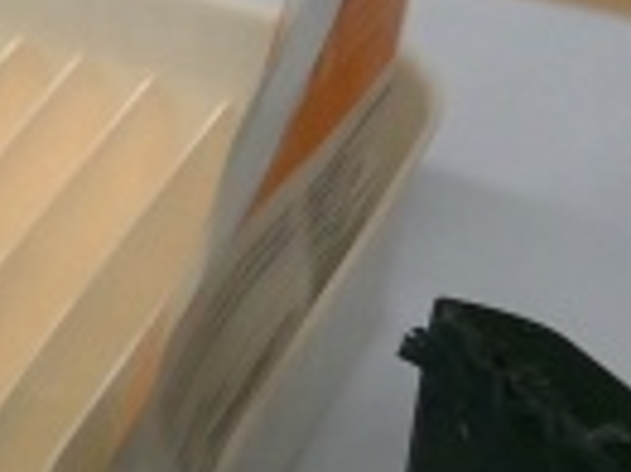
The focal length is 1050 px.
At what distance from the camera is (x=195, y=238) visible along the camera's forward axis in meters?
0.308

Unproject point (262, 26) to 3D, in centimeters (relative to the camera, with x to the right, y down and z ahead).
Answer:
(-1.6, -5.6, 29.5)

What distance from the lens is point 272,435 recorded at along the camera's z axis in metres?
0.253

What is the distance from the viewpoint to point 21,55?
13.03 inches

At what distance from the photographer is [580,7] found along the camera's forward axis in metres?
0.426

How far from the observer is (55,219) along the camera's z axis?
0.962ft

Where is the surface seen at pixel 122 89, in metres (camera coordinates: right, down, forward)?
(-0.061, -0.046, 0.329)

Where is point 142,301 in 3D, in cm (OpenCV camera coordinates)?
(-4.9, 1.8, 29.2)

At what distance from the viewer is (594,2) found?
0.460m

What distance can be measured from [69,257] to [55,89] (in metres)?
0.057

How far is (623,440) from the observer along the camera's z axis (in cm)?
8.0

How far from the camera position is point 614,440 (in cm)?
8.0

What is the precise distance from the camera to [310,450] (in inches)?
12.13
